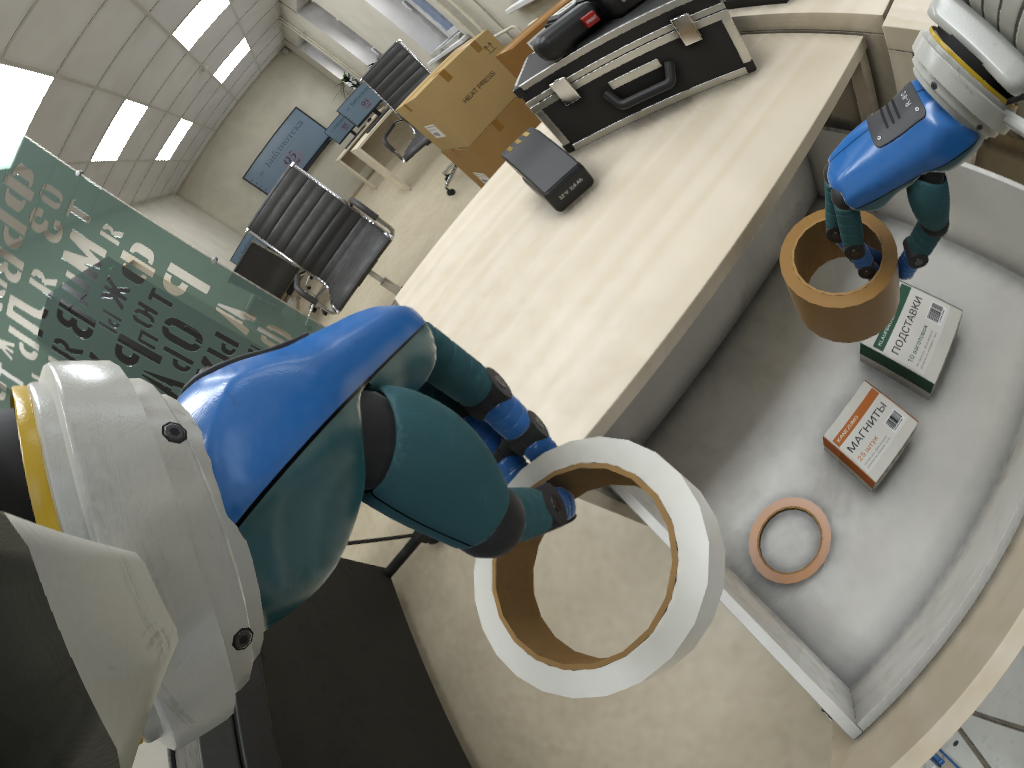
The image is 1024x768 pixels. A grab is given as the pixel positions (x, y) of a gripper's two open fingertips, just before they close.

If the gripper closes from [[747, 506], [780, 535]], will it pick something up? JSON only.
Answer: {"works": true}

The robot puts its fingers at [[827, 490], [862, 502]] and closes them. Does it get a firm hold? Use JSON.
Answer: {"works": false, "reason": "misses"}

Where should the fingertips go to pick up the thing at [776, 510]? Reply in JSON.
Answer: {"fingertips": [[804, 527], [830, 504]]}

